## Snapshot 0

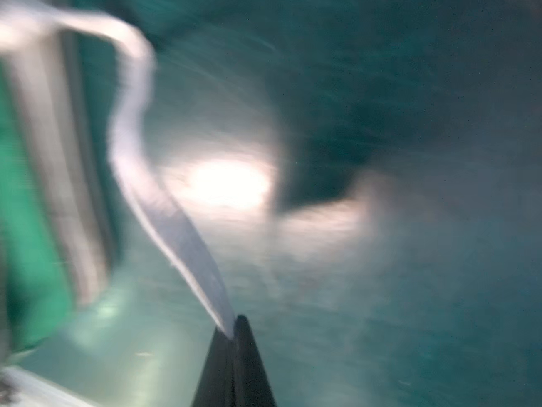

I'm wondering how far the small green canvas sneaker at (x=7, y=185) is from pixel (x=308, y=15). Roughly 11.9 centimetres
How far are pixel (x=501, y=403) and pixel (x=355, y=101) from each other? Roughly 13.6 centimetres
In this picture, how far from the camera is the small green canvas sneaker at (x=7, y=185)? Roughly 9.3 centimetres
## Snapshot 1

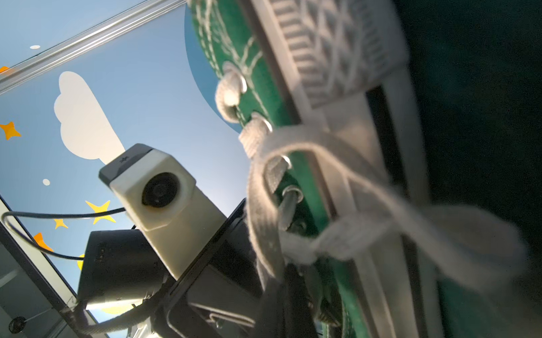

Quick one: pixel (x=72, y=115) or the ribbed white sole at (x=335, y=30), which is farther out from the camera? Pixel (x=72, y=115)
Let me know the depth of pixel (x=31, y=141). Roughly 74.7 centimetres
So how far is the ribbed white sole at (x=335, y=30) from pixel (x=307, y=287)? Roughly 9.6 centimetres
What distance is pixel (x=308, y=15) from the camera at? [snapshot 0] Roughly 7.6 centimetres
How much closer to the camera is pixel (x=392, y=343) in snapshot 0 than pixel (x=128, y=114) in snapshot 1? 58.9 centimetres
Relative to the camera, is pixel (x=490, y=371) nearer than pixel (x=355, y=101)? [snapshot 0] No
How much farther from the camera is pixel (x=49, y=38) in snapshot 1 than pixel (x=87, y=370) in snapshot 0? 37.6 centimetres
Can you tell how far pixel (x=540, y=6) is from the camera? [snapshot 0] Roughly 6.9 centimetres
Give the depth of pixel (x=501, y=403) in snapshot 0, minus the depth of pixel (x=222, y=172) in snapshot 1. -64.0 centimetres
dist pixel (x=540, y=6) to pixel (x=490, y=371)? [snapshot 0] Roughly 12.3 centimetres
